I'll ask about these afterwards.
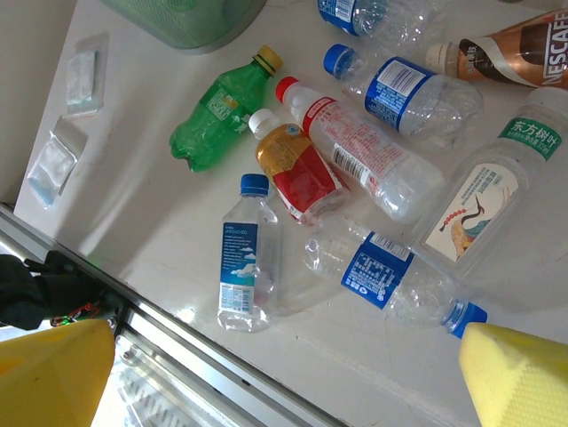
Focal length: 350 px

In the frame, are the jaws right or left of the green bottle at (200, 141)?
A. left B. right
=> B
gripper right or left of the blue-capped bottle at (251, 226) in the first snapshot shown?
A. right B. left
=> A
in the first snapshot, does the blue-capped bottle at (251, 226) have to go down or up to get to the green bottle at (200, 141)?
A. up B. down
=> A
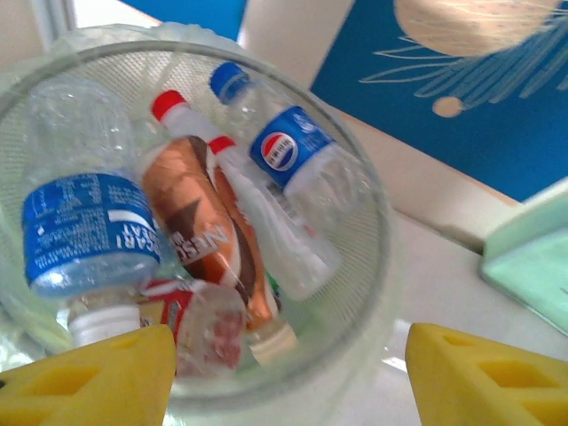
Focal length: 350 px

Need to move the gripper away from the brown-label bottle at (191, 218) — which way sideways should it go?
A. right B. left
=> A
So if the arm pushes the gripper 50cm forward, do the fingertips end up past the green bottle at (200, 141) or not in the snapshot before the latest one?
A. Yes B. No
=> A
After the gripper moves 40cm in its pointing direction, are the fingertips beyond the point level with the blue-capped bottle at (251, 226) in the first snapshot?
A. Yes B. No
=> A
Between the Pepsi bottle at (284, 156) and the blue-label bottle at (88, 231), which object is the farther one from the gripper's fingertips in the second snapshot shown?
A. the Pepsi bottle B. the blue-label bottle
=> A
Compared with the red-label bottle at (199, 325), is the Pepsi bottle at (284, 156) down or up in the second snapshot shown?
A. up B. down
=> A
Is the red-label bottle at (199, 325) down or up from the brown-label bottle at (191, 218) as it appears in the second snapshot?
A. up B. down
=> B
